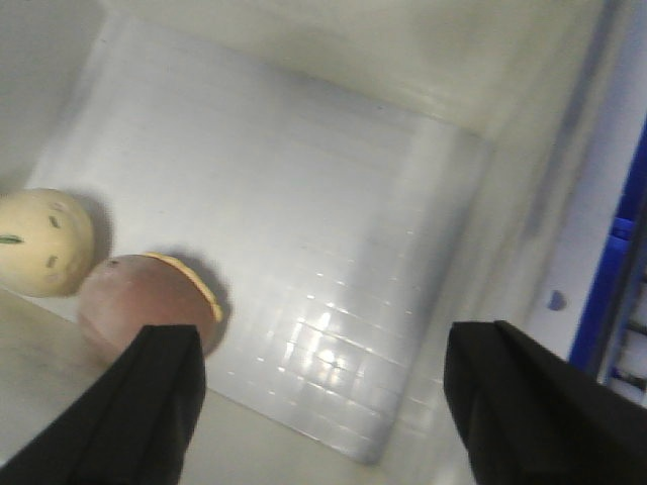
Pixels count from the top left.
Operator: What's the distance to pixel (38, 60) from the camera position? Round it. Write numbers in words.
Robot: Forty centimetres
Operator: Q: distance between pixel (388, 164) and pixel (169, 108)? Round it. Write numbers in words.
Robot: Nineteen centimetres
Operator: depth of pixel (169, 108)
Round it. Write numbers in words.
Robot: Forty-two centimetres
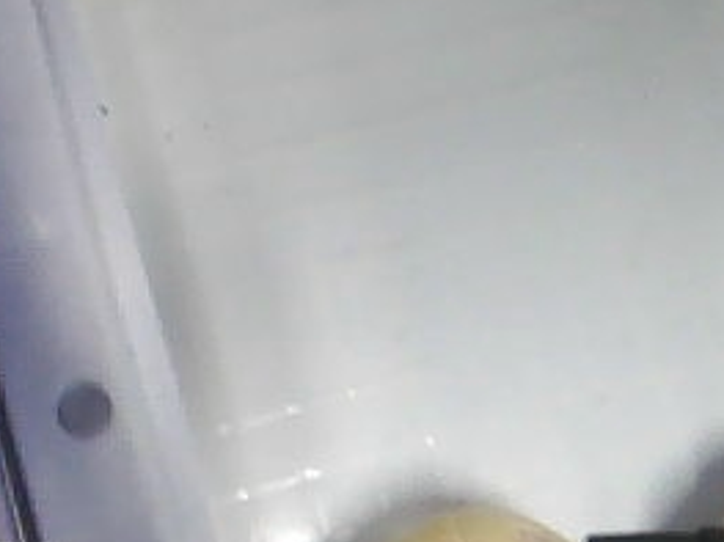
Operator: What's the distance to pixel (659, 160) from the camera position? Round it. Write numbers in words.
Robot: Forty centimetres
Operator: Q: distance between pixel (403, 254) and pixel (659, 160)? Round it. Write numbers in words.
Robot: Eight centimetres
Operator: depth of pixel (367, 477)
Round it. Write numbers in words.
Robot: Thirty-seven centimetres
